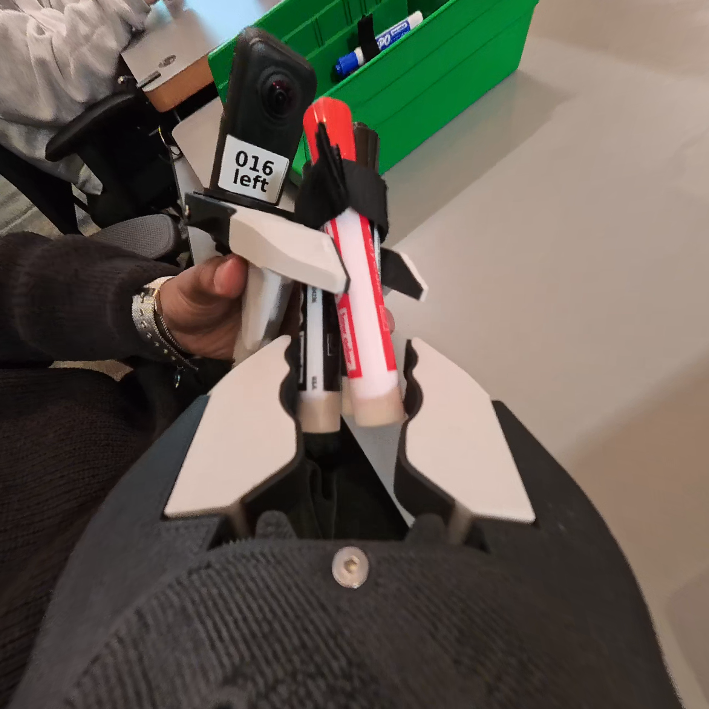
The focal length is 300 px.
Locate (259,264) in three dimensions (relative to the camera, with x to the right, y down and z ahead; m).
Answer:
(-0.034, -0.033, 0.110)

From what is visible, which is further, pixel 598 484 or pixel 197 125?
pixel 197 125

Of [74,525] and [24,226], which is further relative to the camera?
[24,226]

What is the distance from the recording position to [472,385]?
99 mm

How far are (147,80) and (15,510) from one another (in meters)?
0.662

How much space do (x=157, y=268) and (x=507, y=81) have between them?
0.417 m

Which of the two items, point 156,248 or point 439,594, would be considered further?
point 156,248

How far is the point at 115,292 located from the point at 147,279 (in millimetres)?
23

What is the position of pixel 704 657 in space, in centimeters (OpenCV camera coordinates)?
(16.3, 14.1, 14.1)

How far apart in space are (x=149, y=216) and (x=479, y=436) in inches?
15.63

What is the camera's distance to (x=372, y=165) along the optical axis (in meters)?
0.125

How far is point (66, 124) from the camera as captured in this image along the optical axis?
0.680m

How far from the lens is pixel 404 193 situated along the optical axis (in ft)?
1.039

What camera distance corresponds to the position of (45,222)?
2.027 metres

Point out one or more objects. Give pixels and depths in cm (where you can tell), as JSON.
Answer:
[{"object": "blue-capped marker", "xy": [382, 42]}, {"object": "black strap", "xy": [342, 191], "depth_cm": 11.0}, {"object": "grey table", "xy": [578, 268], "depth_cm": 23.5}, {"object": "green bin", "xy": [421, 84], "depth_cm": 28.5}]

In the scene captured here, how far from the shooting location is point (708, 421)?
0.176m

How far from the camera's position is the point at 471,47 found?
28.9 centimetres

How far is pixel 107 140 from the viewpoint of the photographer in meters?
0.713
